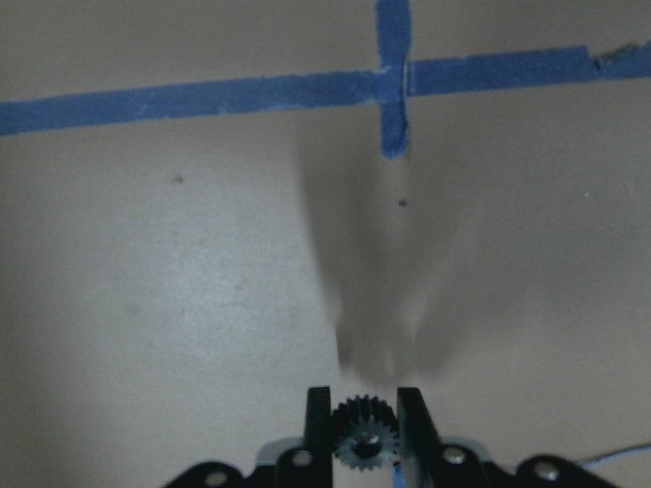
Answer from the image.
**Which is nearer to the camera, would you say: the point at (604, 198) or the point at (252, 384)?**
the point at (604, 198)

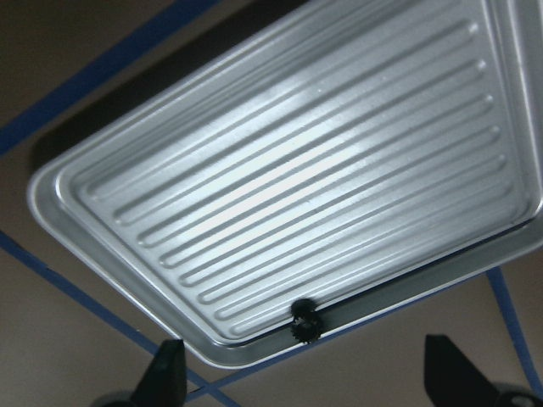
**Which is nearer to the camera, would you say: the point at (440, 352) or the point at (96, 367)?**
the point at (440, 352)

